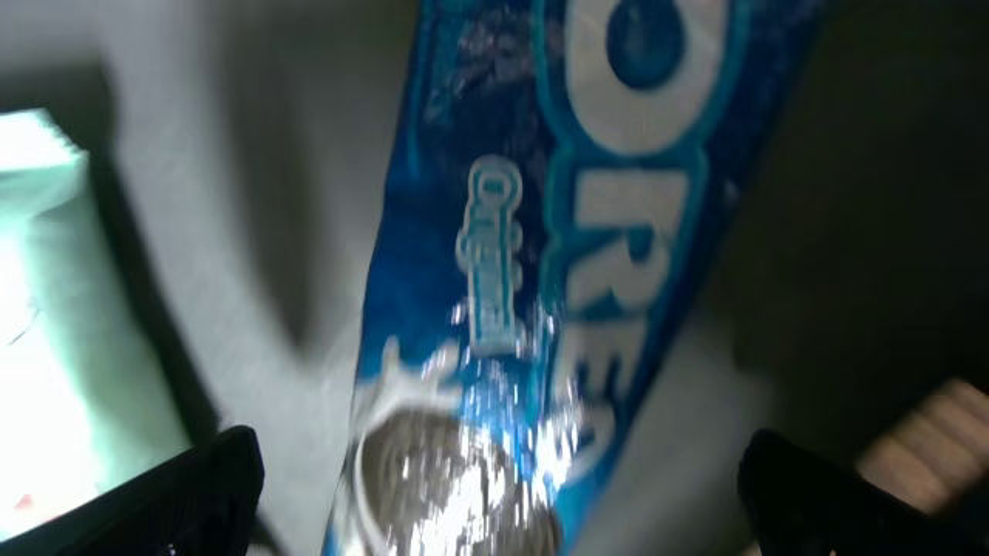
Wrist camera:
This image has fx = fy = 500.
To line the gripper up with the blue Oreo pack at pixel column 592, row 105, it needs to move 0.014 m to the right.
